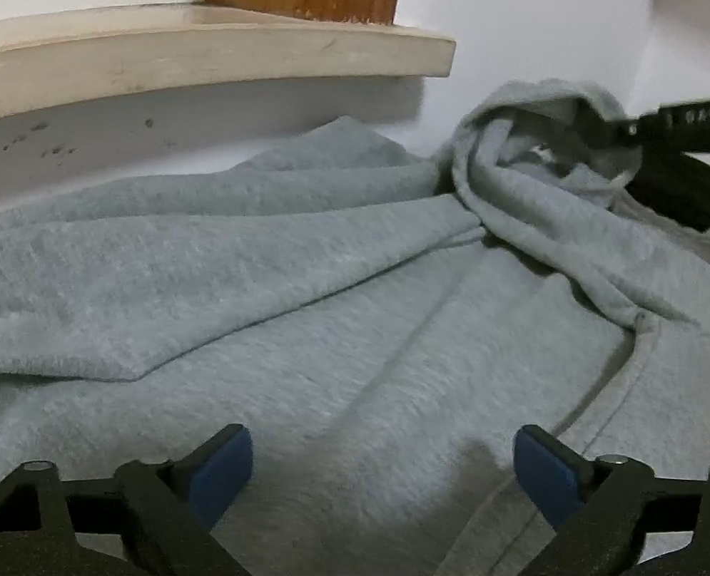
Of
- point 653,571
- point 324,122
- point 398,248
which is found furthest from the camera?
point 324,122

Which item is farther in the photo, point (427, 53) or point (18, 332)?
point (427, 53)

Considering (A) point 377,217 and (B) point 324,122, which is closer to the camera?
(A) point 377,217

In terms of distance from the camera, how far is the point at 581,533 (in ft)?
0.224

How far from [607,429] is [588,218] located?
15.4 centimetres

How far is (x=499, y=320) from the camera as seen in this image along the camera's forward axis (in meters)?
0.239

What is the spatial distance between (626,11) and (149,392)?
0.714 metres

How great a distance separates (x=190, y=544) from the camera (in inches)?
2.73

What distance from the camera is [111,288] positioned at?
197mm

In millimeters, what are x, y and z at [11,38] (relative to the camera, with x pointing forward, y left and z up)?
(164, 142, 102)

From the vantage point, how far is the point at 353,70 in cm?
27.4

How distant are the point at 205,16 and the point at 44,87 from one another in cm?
10.5

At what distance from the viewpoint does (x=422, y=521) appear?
0.145 metres

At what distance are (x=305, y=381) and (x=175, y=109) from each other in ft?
0.534

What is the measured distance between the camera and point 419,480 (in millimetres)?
157

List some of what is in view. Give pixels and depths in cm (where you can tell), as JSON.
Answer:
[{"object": "cream window sill", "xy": [122, 59]}, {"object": "hood", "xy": [522, 152], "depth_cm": 34.4}, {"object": "grey hooded sweatshirt", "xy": [244, 281], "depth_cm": 22.6}]

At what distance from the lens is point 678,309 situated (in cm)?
25.7

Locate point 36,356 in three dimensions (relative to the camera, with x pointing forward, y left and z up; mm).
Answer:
(158, 111, -23)
